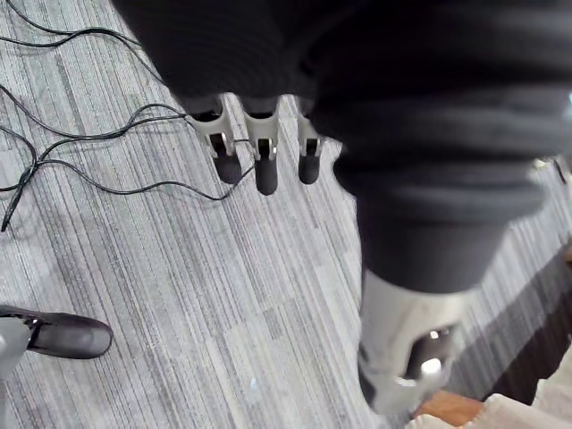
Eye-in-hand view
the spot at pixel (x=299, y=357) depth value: 25 inches
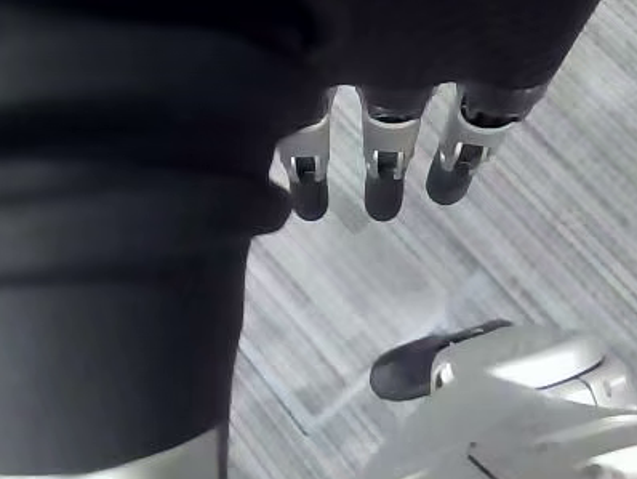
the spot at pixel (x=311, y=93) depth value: 3 inches
